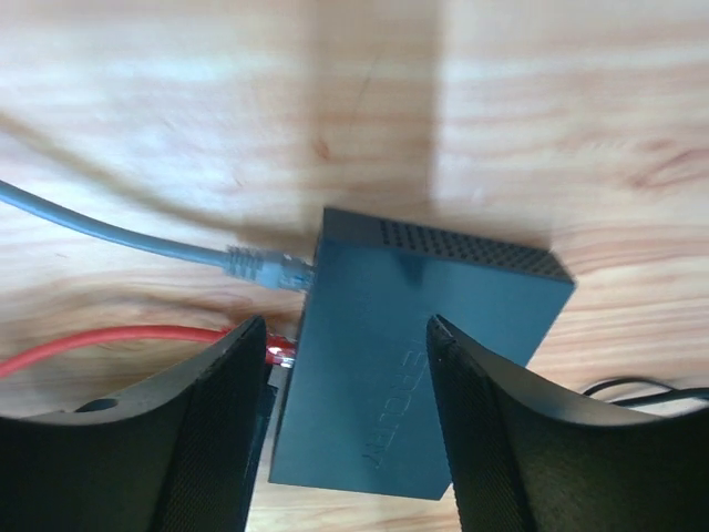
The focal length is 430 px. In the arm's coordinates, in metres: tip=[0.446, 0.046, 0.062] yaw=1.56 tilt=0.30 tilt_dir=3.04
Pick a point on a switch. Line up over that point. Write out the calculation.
Switch: at (413, 357)
Where the gripper would land: (345, 295)
Error right in the picture ≈ 0.028 m
Error up in the picture ≈ -0.034 m
Picture right, in the arm's axes = (cos(yaw), sin(yaw)) = (cos(1.56), sin(1.56)) = (0.011, 1.000)
Picture up, in the arm's axes = (-sin(yaw), cos(yaw)) = (-1.000, 0.011)
Move = error right × picture right + error up × picture up = 0.028 × (0.011, 1.000) + (-0.034) × (-1.000, 0.011) = (0.034, 0.028) m
New position = tip + move = (0.446, 0.046) + (0.034, 0.028) = (0.480, 0.074) m
Distance to move = √(0.034² + 0.028²) = 0.044 m
Already lined up (within 0.02 m)? 0.044 ≥ 0.02, so no
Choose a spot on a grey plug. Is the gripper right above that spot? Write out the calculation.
Grey plug: at (266, 268)
Where the gripper would land: (345, 295)
Error right in the picture ≈ -0.030 m
Error up in the picture ≈ 0.008 m
Picture right, in the arm's axes = (cos(yaw), sin(yaw)) = (cos(1.56), sin(1.56)) = (0.011, 1.000)
Picture up, in the arm's axes = (-sin(yaw), cos(yaw)) = (-1.000, 0.011)
Move = error right × picture right + error up × picture up = -0.030 × (0.011, 1.000) + 0.008 × (-1.000, 0.011) = (-0.008, -0.030) m
New position = tip + move = (0.446, 0.046) + (-0.008, -0.030) = (0.438, 0.016) m
Distance to move = √((-0.008)² + (-0.030)²) = 0.031 m
Lined up (within 0.02 m)? 0.031 ≥ 0.02, so no
